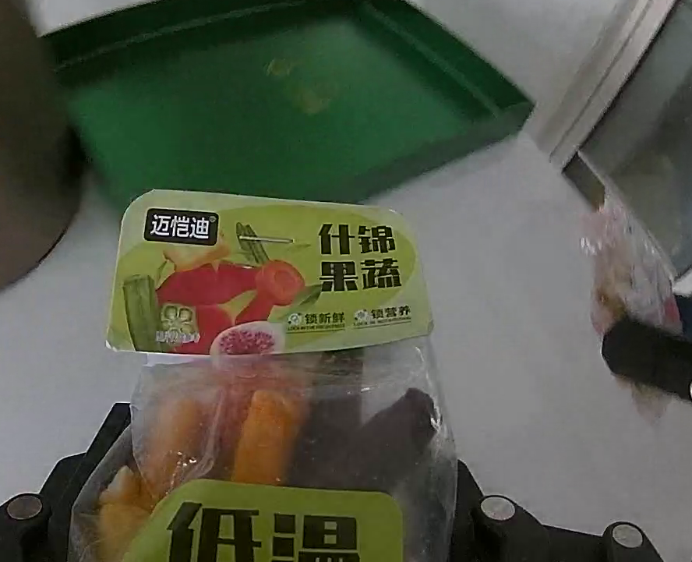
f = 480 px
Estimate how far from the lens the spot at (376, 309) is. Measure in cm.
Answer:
9.7
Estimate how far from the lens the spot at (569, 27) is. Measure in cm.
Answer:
104.9
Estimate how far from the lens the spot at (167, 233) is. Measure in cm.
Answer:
9.7
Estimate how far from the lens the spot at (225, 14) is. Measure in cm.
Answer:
31.8
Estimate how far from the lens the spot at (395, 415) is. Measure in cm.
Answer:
8.2
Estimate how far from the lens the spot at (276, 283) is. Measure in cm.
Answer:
9.7
